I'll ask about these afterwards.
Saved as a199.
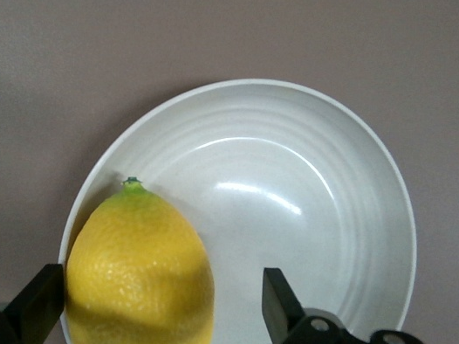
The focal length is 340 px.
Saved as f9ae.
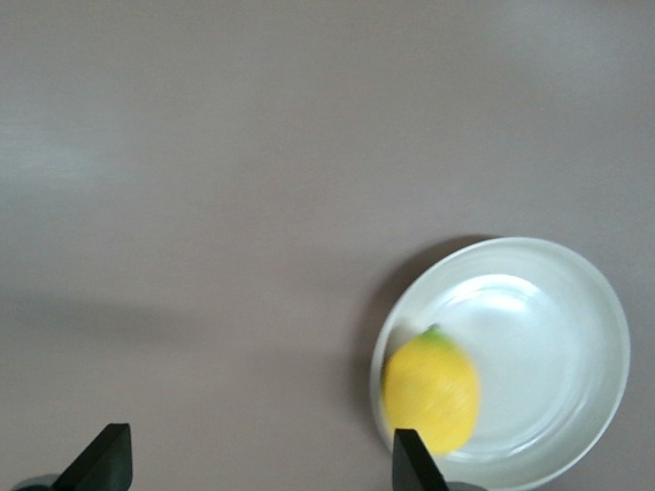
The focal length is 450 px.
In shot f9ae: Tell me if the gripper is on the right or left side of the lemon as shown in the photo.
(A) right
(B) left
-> B
